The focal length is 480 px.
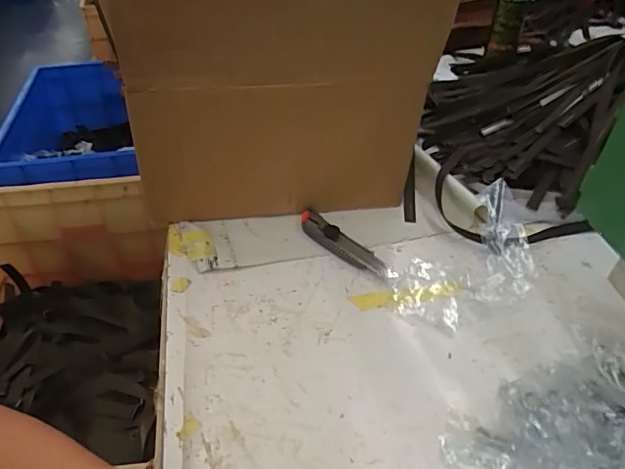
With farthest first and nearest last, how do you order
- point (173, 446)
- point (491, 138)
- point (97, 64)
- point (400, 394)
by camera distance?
point (97, 64) > point (491, 138) > point (400, 394) > point (173, 446)

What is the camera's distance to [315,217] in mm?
672

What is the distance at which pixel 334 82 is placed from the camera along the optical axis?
21.65 inches

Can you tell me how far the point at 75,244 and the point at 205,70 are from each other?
1.066 m

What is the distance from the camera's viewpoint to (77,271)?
143.2 centimetres

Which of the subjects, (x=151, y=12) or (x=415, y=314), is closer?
(x=151, y=12)

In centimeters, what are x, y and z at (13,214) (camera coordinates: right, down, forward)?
(-85.5, -5.6, 129.1)

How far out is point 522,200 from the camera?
2.348 feet

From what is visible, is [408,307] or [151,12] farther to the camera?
[408,307]

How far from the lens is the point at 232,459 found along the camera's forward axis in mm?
409

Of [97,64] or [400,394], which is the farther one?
[97,64]

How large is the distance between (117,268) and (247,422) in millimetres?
1134

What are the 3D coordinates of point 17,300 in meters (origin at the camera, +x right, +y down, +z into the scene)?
(-0.914, 0.205, 1.391)

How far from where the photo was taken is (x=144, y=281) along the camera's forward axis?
1.439 meters

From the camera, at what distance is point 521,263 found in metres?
0.611

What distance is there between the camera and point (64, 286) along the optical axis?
57.51 inches

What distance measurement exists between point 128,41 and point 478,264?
18.91 inches

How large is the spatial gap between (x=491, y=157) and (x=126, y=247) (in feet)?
3.429

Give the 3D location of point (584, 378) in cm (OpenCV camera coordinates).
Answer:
(25.8, 13.8, 47.9)

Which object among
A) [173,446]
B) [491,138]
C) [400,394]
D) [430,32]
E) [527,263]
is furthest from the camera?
[491,138]

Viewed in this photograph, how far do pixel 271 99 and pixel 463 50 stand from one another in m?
0.736

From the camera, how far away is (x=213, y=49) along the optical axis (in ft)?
1.658

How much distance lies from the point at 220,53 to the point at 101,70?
5.460 ft
